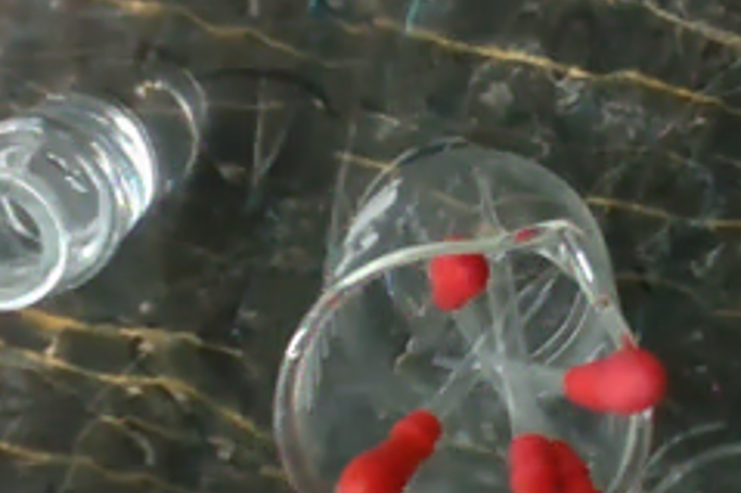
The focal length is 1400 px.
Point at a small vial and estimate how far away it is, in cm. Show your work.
Position in the image: (51, 184)
Opposite edges: (33, 113), (101, 266)
Span in pixels = sqrt((101 - 33)^2 + (266 - 113)^2) = 167 px
Actual span: about 4.3 cm
Distance = focal length * actual span / span in pixels = 1400 * 4.3 / 167 = 36.0 cm
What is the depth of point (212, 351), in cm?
42.4
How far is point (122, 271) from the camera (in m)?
0.42
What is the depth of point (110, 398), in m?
0.43
